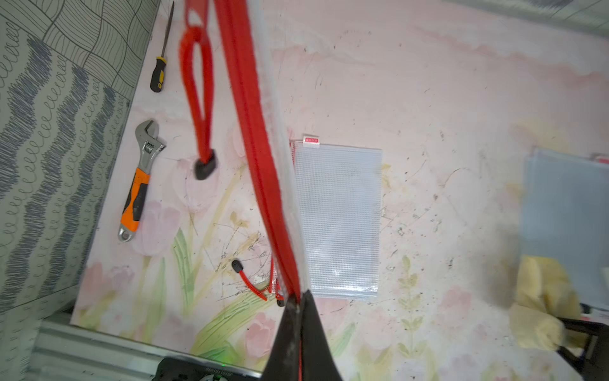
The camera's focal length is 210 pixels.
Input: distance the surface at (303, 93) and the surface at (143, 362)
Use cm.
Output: Close to 52.6 cm.
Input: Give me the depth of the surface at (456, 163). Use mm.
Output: That's 401 mm.
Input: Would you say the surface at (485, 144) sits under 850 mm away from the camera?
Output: Yes
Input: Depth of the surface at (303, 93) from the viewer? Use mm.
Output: 409 mm.
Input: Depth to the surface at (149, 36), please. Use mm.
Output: Somewhere near 418 mm.
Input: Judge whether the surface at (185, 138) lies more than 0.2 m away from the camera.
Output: Yes
